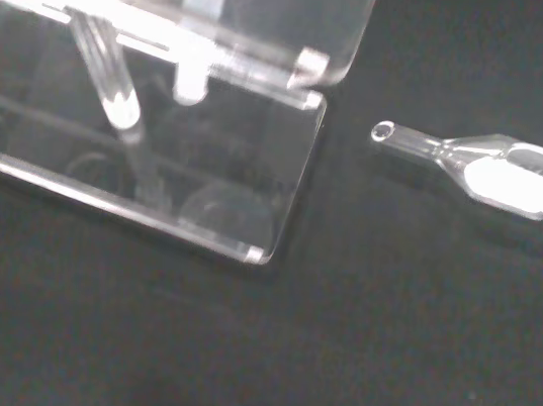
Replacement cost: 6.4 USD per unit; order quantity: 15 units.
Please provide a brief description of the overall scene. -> A transparent, rectangular case occupies the upper left of the view, with a clear tube-like form visible in it. A separate clear object with a wider body lies at the right edge. Both rest on a plain, dark surface, and bright reflections appear on them.
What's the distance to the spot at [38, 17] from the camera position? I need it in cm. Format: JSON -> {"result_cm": 33.8}
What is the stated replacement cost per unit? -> 6.4 USD per unit.
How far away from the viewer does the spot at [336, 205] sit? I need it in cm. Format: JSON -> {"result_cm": 32.6}
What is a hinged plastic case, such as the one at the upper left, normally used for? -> Storing and protecting small items.
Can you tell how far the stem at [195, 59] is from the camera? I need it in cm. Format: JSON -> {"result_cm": 34.0}
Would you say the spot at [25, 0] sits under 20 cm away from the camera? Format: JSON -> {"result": false}
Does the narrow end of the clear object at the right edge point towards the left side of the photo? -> Yes, its narrow end points towards the left.
